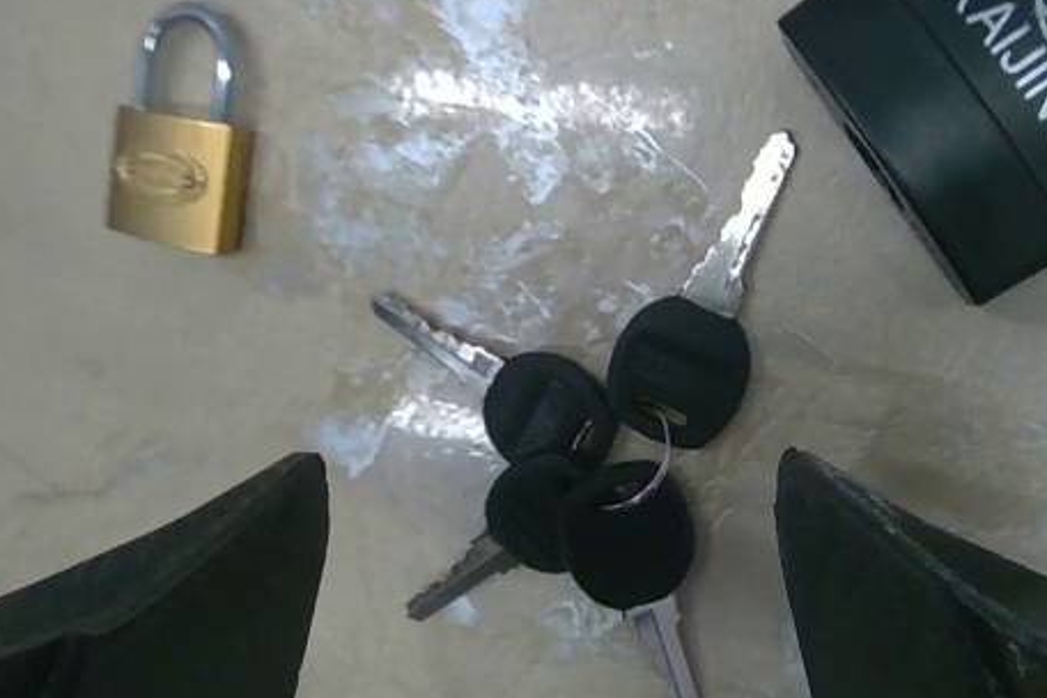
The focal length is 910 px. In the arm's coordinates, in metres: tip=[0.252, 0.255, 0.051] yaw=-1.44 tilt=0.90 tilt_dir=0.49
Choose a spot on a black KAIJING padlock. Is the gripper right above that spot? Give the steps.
Black KAIJING padlock: at (1027, 63)
Where the gripper would land: (630, 442)
Error right in the picture: about 0.070 m
Error up in the picture: about 0.063 m
Picture right, in the arm's axes = (cos(yaw), sin(yaw)) = (cos(-1.44), sin(-1.44)) = (0.130, -0.991)
Picture up, in the arm's axes = (-sin(yaw), cos(yaw)) = (0.991, 0.130)
Move = error right * picture right + error up * picture up = 0.070 * (0.130, -0.991) + 0.063 * (0.991, 0.130) = (0.072, -0.061) m
Goal = tip + move = (0.252, 0.255) + (0.072, -0.061) = (0.324, 0.194) m
Length of the move = sqrt(0.072^2 + (-0.061)^2) = 0.094 m
Lined up (within 0.02 m)? 0.094 >= 0.02, so no
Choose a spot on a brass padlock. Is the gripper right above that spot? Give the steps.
Brass padlock: at (180, 168)
Where the gripper would land: (630, 442)
Error right in the picture: about -0.109 m
Error up in the picture: about 0.062 m
Picture right, in the arm's axes = (cos(yaw), sin(yaw)) = (cos(-1.44), sin(-1.44)) = (0.130, -0.991)
Picture up, in the arm's axes = (-sin(yaw), cos(yaw)) = (0.991, 0.130)
Move = error right * picture right + error up * picture up = -0.109 * (0.130, -0.991) + 0.062 * (0.991, 0.130) = (0.047, 0.116) m
Goal = tip + move = (0.252, 0.255) + (0.047, 0.116) = (0.299, 0.371) m
Length of the move = sqrt(0.047^2 + 0.116^2) = 0.125 m
Lined up (within 0.02 m)? 0.125 >= 0.02, so no
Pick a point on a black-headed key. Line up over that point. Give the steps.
Black-headed key: at (627, 540)
Where the gripper would land: (630, 442)
Error right in the picture: about 0.002 m
Error up in the picture: about -0.017 m
Picture right, in the arm's axes = (cos(yaw), sin(yaw)) = (cos(-1.44), sin(-1.44)) = (0.130, -0.991)
Picture up, in the arm's axes = (-sin(yaw), cos(yaw)) = (0.991, 0.130)
Move = error right * picture right + error up * picture up = 0.002 * (0.130, -0.991) + (-0.017) * (0.991, 0.130) = (-0.017, -0.004) m
Goal = tip + move = (0.252, 0.255) + (-0.017, -0.004) = (0.235, 0.251) m
Length of the move = sqrt((-0.017)^2 + (-0.004)^2) = 0.017 m
Lined up before moving (within 0.02 m)? 0.017 < 0.02, so yes
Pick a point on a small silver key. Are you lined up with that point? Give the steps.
Small silver key: at (655, 621)
Where the gripper would land: (630, 442)
Error right in the picture: about 0.004 m
Error up in the picture: about -0.037 m
Picture right, in the arm's axes = (cos(yaw), sin(yaw)) = (cos(-1.44), sin(-1.44)) = (0.130, -0.991)
Picture up, in the arm's axes = (-sin(yaw), cos(yaw)) = (0.991, 0.130)
Move = error right * picture right + error up * picture up = 0.004 * (0.130, -0.991) + (-0.037) * (0.991, 0.130) = (-0.036, -0.009) m
Goal = tip + move = (0.252, 0.255) + (-0.036, -0.009) = (0.216, 0.246) m
Length of the move = sqrt((-0.036)^2 + (-0.009)^2) = 0.037 m
Lined up (within 0.02 m)? 0.037 >= 0.02, so no
